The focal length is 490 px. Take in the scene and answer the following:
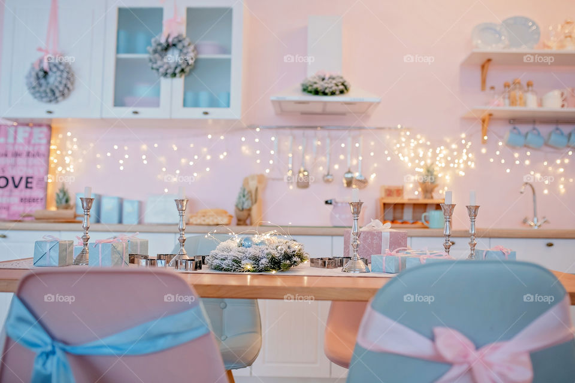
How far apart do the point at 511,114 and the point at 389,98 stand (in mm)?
696

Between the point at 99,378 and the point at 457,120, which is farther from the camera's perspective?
the point at 457,120

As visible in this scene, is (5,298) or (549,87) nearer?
(5,298)

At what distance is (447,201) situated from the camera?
4.51 feet

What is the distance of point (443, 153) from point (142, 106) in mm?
1764

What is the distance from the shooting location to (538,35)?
2793 millimetres

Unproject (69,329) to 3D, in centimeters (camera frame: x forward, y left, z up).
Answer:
(75, 34, -21)

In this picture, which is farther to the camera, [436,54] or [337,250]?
[436,54]

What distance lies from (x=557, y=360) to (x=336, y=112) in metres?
2.25

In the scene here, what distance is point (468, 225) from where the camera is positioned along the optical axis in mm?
2871

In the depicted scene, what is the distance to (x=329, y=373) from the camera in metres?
2.27

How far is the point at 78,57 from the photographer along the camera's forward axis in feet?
8.86

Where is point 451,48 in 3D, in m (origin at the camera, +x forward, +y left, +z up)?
(2.96, -1.00, 0.87)

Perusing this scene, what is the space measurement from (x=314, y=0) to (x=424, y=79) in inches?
33.1

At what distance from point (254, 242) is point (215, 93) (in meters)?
1.52

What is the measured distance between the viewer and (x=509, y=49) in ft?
8.95

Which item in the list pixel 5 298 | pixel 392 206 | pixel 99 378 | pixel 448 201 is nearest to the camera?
pixel 99 378

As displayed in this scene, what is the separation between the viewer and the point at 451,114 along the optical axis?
115 inches

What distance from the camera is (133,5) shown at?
2750 mm

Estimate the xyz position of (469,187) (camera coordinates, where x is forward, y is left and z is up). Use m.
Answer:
(2.89, -1.08, 0.02)

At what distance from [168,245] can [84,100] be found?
0.96 metres

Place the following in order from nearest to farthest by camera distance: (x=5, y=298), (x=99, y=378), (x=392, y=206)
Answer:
1. (x=99, y=378)
2. (x=5, y=298)
3. (x=392, y=206)

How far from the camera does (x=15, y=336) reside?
764mm
